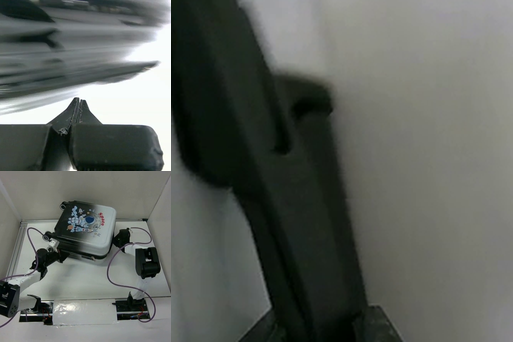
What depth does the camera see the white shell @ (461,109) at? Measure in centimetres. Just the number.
18.2
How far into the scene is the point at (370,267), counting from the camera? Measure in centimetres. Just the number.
19.9
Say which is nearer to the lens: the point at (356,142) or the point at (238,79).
point at (238,79)
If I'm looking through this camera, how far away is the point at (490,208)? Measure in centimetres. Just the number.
17.6
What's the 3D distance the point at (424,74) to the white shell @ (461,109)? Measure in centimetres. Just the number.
1.7
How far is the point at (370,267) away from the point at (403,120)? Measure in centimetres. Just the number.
5.0
